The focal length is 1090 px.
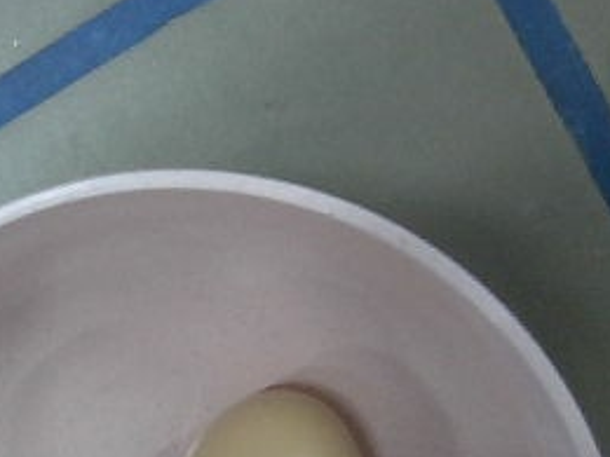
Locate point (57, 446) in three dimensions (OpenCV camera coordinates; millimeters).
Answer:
(-56, 49, 240)

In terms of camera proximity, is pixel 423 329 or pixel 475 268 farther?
pixel 475 268

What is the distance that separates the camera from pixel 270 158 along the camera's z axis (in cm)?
24.7

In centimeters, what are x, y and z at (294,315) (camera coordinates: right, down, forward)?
(-0.2, 1.8, 23.3)

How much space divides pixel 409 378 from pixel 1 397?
3.47 inches

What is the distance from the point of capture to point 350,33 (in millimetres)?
246

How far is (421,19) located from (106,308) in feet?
0.302

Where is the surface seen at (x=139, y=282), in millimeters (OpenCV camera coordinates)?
(-35, 11, 228)

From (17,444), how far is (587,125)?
0.470ft

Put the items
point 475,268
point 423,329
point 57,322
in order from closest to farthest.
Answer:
1. point 423,329
2. point 57,322
3. point 475,268

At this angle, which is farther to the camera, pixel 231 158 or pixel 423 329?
pixel 231 158

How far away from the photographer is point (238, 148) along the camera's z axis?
0.246 meters

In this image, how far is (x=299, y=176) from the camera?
24.7 centimetres

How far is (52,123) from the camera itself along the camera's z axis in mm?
243

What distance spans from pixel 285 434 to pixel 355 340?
0.025m

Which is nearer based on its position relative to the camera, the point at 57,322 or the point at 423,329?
the point at 423,329

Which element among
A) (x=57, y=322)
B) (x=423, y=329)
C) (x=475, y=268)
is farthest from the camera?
(x=475, y=268)

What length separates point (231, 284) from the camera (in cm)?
23.0

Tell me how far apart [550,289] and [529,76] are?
0.153 ft

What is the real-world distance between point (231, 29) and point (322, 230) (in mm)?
73

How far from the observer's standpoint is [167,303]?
23.5 centimetres

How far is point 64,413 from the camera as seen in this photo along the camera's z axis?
0.239m

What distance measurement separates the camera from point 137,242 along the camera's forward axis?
0.207m
